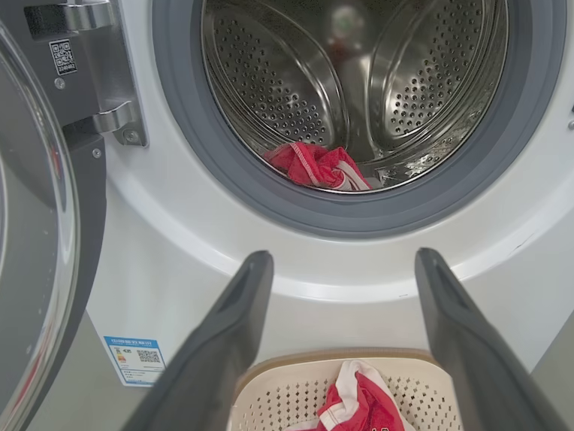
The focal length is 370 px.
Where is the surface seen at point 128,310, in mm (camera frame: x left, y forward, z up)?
(183, 458, -113)

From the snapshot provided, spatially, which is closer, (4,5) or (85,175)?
(4,5)

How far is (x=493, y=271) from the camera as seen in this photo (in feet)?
1.219

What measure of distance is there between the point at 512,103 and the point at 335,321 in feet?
0.988

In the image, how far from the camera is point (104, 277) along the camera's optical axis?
43.1 centimetres

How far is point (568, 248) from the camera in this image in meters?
0.345

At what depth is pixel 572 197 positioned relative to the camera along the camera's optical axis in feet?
1.043

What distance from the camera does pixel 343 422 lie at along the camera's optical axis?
0.423 metres

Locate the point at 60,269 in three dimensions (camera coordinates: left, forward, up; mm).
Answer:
(114, 203, -28)

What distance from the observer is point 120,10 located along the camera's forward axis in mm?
299

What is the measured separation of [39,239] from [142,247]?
19.4 cm

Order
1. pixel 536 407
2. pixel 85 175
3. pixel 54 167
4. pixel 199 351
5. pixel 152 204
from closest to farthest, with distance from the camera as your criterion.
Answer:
1. pixel 536 407
2. pixel 199 351
3. pixel 54 167
4. pixel 85 175
5. pixel 152 204

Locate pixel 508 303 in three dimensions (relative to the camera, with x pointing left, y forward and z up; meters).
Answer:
(-0.261, 0.395, -0.105)

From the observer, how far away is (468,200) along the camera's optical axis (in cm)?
35.0

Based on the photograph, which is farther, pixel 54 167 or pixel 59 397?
pixel 59 397

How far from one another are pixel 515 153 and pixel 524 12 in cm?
11.9

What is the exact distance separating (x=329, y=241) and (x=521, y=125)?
0.718 ft

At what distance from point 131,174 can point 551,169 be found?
40.4 cm

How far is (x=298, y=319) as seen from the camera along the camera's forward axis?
1.446 feet

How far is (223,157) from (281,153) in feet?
0.307

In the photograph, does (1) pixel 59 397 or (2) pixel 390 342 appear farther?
(1) pixel 59 397

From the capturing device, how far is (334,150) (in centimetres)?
44.2

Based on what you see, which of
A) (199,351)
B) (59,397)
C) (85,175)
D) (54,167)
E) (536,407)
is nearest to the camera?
(536,407)
